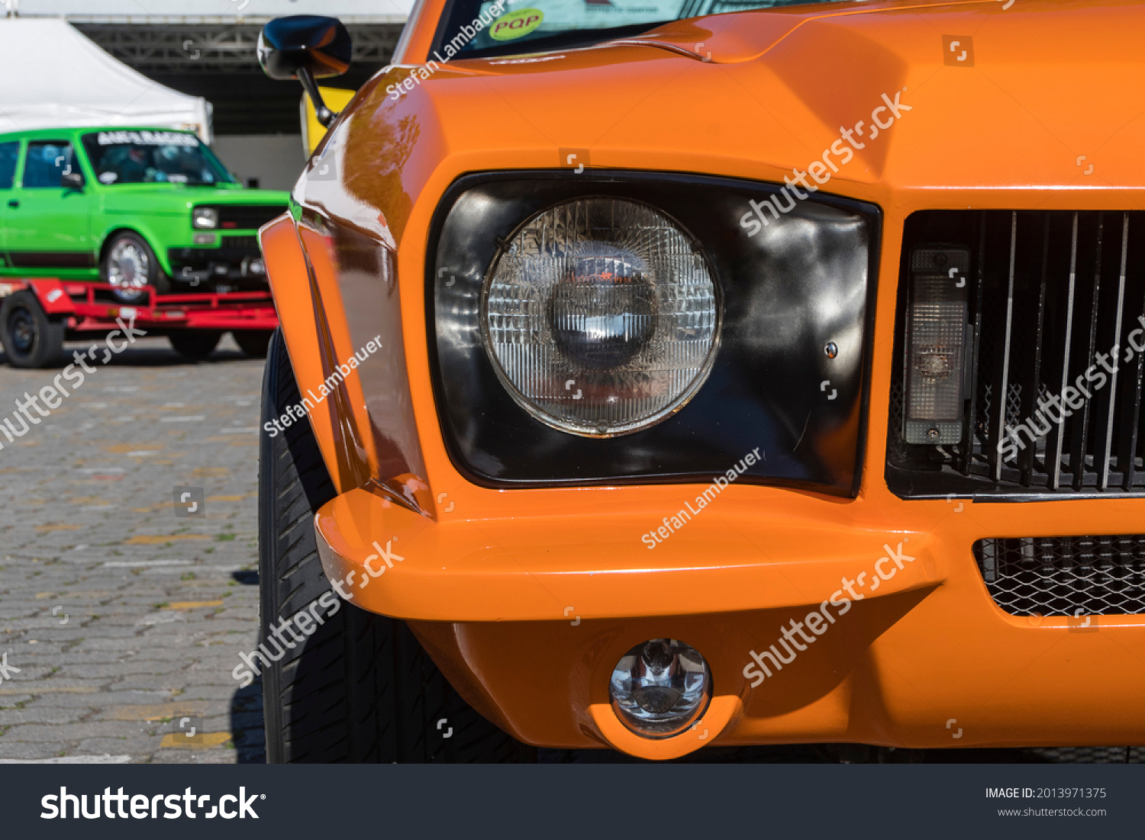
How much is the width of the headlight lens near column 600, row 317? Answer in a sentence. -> The real-world width of the headlight lens near column 600, row 317 is close to 0.6 ft.
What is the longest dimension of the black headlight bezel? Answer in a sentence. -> Taking its longest dimension, the black headlight bezel measures about 1.1 ft.
